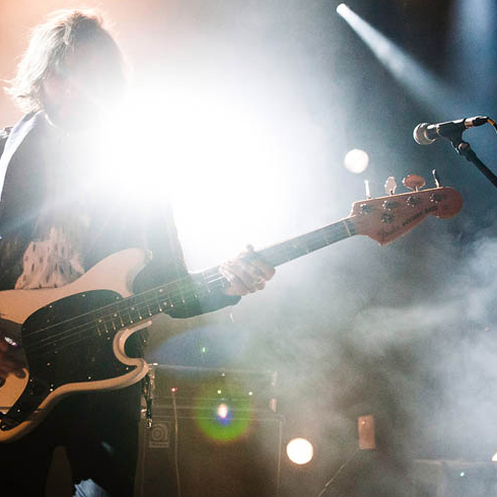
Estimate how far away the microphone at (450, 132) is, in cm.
250.4
